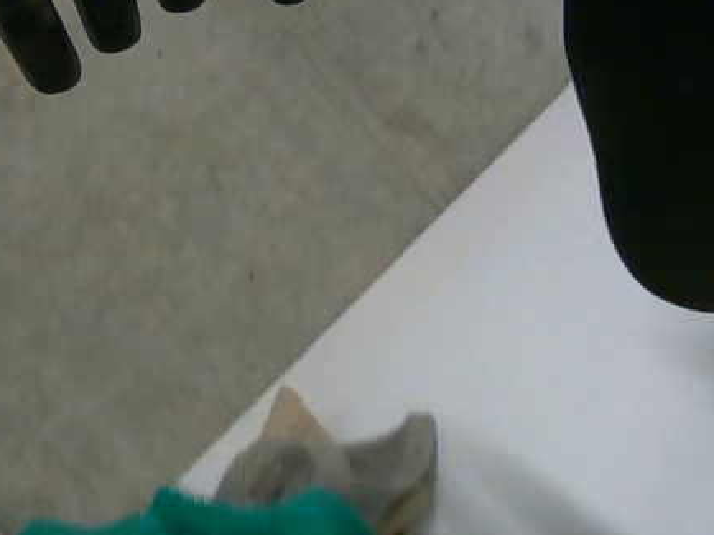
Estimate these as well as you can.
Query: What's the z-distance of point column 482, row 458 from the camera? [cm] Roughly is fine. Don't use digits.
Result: Thirty-seven centimetres.
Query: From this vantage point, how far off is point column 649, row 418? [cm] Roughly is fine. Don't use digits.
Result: Thirty-one centimetres.
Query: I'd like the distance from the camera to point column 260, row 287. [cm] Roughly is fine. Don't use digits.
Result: Sixty-eight centimetres.
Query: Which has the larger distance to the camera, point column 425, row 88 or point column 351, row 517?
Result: Point column 425, row 88.
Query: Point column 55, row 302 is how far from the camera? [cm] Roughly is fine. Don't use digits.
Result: Sixty-two centimetres.
